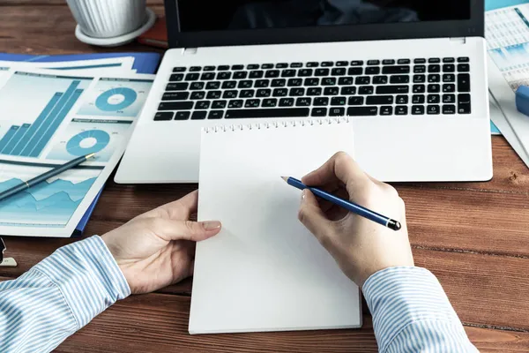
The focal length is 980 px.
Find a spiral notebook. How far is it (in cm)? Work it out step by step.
Location: (266, 233)
Edge pixels: (264, 123), (268, 330)
Apparent span = √((268 − 264)² + (330 − 123)²) = 207 px
Actual span ≈ 19.0 cm
Depth = focal length × actual span ÷ apparent span = 980 × 19.0 ÷ 207 = 90.0 cm
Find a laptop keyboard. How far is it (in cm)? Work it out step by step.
Location: (318, 89)
Edge pixels: (162, 97), (469, 84)
Apparent span = √((469 − 162)² + (97 − 84)²) = 307 px
Actual span ≈ 33.2 cm
Depth = focal length × actual span ÷ apparent span = 980 × 33.2 ÷ 307 = 106.0 cm
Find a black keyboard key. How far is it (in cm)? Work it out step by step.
Location: (268, 113)
Edge pixels: (226, 115), (309, 111)
Apparent span = √((309 − 226)² + (115 − 111)²) = 83 px
Actual span ≈ 8.9 cm
Depth = focal length × actual span ÷ apparent span = 980 × 8.9 ÷ 83 = 105.1 cm
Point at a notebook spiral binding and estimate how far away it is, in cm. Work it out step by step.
Location: (276, 123)
Edge pixels: (204, 129), (350, 118)
Apparent span = √((350 − 204)² + (129 − 118)²) = 146 px
Actual span ≈ 14.6 cm
Depth = focal length × actual span ÷ apparent span = 980 × 14.6 ÷ 146 = 98.0 cm
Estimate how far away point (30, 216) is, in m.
0.993
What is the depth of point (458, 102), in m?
1.008
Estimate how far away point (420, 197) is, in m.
0.958
